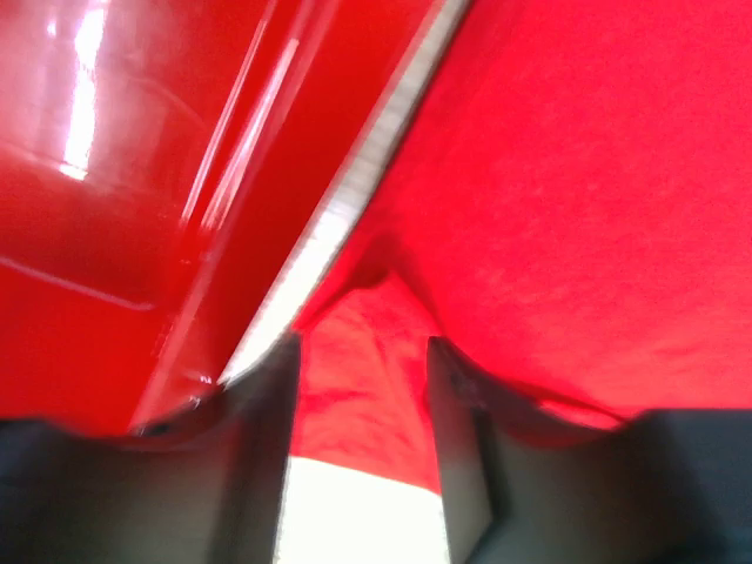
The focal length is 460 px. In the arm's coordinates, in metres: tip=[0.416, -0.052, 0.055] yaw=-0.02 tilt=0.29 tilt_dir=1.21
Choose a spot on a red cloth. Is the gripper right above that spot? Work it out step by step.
Red cloth: at (557, 223)
Going straight down, the gripper lands at: (357, 272)
Gap right in the picture ≈ 0.077 m
Gap up in the picture ≈ 0.020 m
Picture right, in the arm's axes = (cos(yaw), sin(yaw)) = (cos(-0.02), sin(-0.02)) = (1.000, -0.020)
Picture up, in the arm's axes = (-sin(yaw), cos(yaw)) = (0.020, 1.000)
Move = gap right × picture right + gap up × picture up = 0.077 × (1.000, -0.020) + 0.020 × (0.020, 1.000) = (0.077, 0.018) m
New position = tip + move = (0.416, -0.052) + (0.077, 0.018) = (0.493, -0.034) m
Distance to move = √(0.077² + 0.018²) = 0.079 m
Lined up (within 0.02 m)? 0.079 ≥ 0.02, so no
